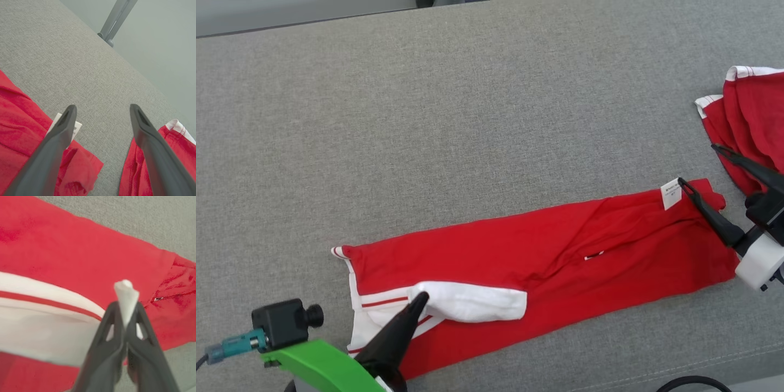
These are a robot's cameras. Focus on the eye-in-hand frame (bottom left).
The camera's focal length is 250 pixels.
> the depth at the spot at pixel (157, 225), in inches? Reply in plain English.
Measured from the camera, the spot at pixel (157, 225) is 12.7 inches away.
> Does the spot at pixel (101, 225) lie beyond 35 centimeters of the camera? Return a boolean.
false
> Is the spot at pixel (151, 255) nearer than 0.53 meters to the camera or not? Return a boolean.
true
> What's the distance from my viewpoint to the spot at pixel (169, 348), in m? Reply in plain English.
In camera coordinates, the spot at pixel (169, 348) has a depth of 0.302 meters.
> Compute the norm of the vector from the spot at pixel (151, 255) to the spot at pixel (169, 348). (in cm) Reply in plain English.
Straight-line distance, the spot at pixel (151, 255) to the spot at pixel (169, 348): 11.7 centimeters.
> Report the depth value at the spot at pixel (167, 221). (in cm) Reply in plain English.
Seen from the camera, the spot at pixel (167, 221) lies at a depth of 34.9 centimeters.
